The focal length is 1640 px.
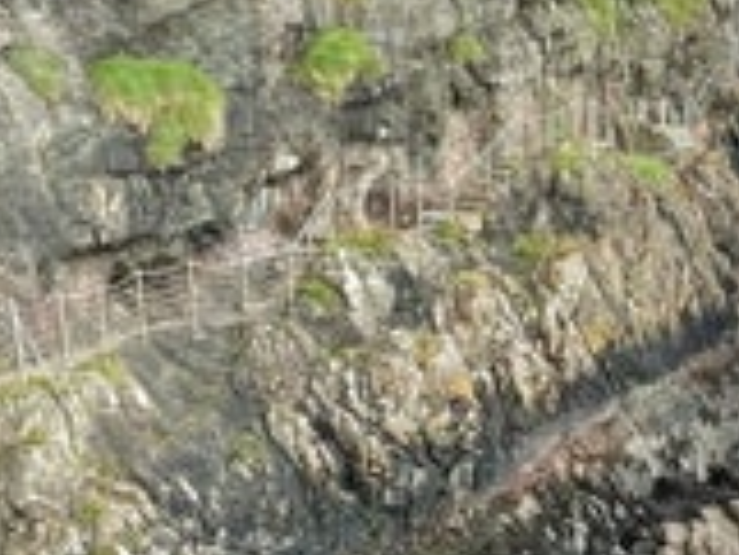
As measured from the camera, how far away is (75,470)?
87.1 feet

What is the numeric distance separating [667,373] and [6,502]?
27.8m

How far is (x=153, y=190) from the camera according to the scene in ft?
112

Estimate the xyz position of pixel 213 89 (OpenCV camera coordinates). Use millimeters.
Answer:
(-3239, -3985, 36102)

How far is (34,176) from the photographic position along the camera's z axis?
1251 inches

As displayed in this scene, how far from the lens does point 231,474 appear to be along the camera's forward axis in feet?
98.7

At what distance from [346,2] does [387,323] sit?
9.91 m

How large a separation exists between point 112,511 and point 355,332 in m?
10.3

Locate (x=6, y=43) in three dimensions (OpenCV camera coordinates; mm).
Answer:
(-6748, -4378, 32420)

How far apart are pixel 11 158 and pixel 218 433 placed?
6.35m

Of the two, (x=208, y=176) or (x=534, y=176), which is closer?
(x=208, y=176)

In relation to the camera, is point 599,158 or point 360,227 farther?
point 599,158

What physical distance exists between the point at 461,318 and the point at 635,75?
94.4 ft

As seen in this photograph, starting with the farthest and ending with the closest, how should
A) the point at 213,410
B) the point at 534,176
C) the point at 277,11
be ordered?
the point at 534,176 → the point at 277,11 → the point at 213,410

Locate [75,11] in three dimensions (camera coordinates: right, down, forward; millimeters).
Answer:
(-5773, -5285, 34231)

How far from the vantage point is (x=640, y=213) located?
52.2 metres

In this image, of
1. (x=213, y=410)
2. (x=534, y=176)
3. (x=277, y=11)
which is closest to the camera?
(x=213, y=410)

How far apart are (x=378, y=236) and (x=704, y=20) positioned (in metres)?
39.8

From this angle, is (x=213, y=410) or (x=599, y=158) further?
(x=599, y=158)

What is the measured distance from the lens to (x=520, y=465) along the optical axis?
38657 millimetres

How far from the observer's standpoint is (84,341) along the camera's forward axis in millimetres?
31695

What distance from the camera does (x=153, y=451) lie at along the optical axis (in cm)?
2881

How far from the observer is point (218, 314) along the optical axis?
34.3 metres
